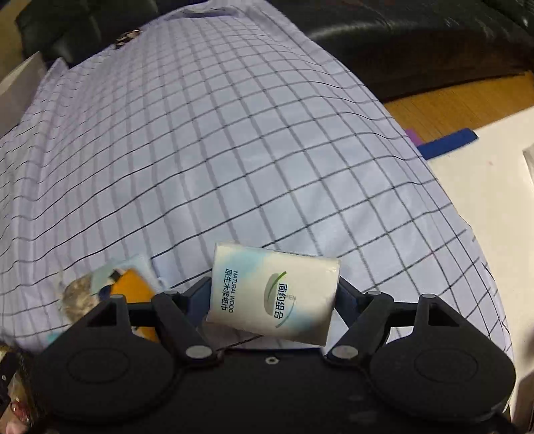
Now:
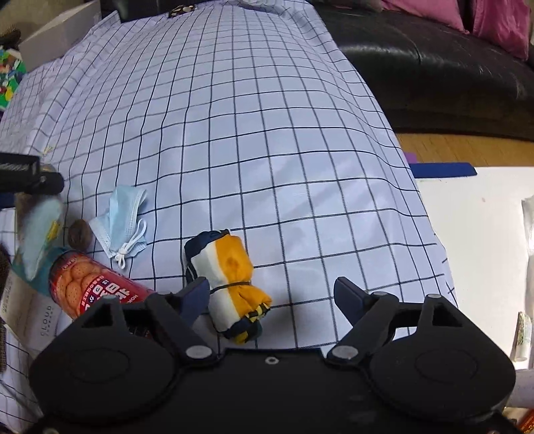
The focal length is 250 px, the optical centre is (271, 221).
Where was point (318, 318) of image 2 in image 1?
hidden
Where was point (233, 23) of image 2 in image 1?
[188, 37]
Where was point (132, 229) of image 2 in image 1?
hidden
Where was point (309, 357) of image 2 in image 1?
on the gripper
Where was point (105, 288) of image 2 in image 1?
hidden
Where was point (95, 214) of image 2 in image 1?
hidden
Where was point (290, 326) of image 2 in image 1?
hidden
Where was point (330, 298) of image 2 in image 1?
hidden
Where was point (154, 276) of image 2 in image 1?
hidden
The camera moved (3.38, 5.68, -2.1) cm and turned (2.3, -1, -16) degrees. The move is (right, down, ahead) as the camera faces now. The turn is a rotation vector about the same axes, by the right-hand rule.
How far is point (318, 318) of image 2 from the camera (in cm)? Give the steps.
Match in image 1: hidden, so can't triangulate
Depth by eye: about 19.6 cm
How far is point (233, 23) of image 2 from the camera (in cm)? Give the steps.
Match in image 1: (188, 37)
Lens distortion: too large to triangulate
Depth by eye: about 45.5 cm
